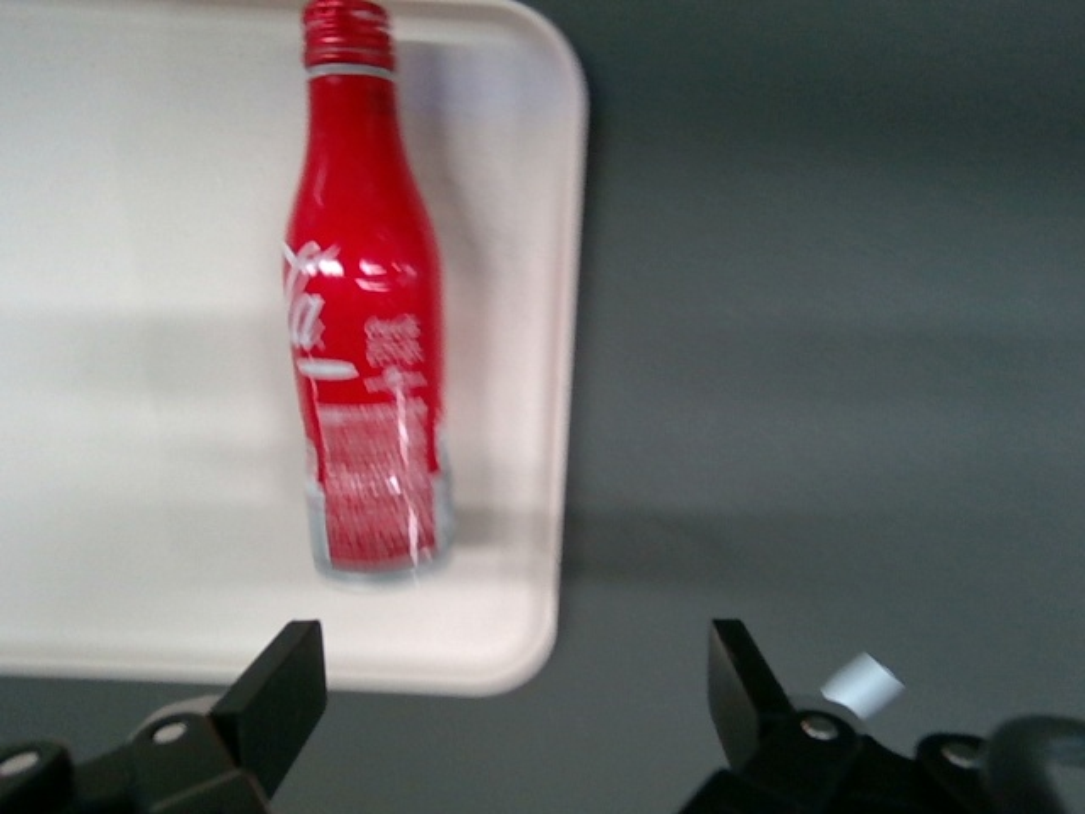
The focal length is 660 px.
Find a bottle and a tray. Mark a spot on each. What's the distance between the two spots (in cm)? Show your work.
Bottle: pixel (365, 323), depth ~ 20.6 cm
Tray: pixel (151, 206), depth ~ 24.5 cm
Difference in the image plane ~ 10.5 cm
Depth difference = 24.5 - 20.6 = 3.9 cm
Total distance = sqrt(difference in the image plane**2 + depth difference**2) = sqrt(10.5**2 + 3.9**2) = 11.2 cm
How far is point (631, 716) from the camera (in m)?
0.30
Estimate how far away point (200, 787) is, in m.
0.08
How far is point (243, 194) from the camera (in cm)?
24.5
